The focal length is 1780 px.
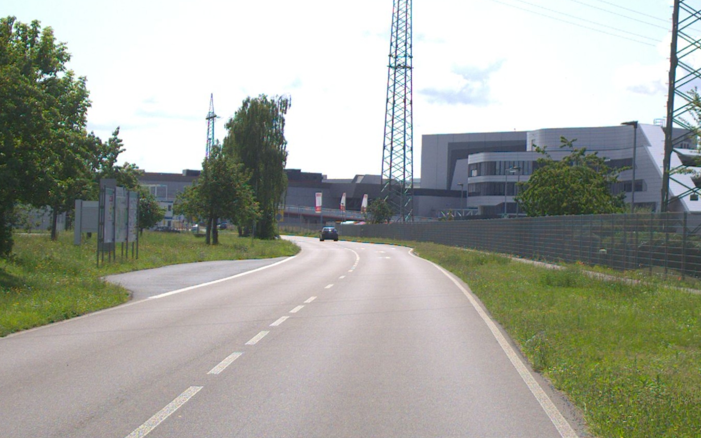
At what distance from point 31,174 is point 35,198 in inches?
32.2

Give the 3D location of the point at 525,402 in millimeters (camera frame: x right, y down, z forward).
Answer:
(1545, 1605, 15612)

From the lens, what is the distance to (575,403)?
15.7m

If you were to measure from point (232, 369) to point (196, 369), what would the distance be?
39 cm

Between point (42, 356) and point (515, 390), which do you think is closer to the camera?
point (515, 390)

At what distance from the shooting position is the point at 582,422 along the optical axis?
14.2 metres

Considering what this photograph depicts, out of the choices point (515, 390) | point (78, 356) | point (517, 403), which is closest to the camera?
point (517, 403)

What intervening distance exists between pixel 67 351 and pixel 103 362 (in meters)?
1.76

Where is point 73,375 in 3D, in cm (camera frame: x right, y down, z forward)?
(-281, 158, 1804)

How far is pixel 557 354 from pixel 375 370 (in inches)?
87.7

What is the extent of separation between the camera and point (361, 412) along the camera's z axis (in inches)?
579

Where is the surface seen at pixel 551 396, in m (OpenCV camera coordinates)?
(1.85, 1.63, 16.34)

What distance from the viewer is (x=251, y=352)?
21.3 m

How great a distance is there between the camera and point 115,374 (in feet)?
59.1

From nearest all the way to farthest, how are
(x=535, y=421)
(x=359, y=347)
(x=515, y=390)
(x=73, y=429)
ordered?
1. (x=73, y=429)
2. (x=535, y=421)
3. (x=515, y=390)
4. (x=359, y=347)

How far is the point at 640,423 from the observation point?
1203 centimetres

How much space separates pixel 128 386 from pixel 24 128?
24322mm

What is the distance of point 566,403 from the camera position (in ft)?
51.4

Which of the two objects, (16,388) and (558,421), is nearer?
(558,421)

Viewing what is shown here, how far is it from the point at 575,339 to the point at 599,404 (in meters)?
8.66

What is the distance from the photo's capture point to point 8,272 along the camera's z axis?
39905 millimetres

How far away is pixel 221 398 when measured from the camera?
15641 millimetres

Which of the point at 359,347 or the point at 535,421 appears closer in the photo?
the point at 535,421
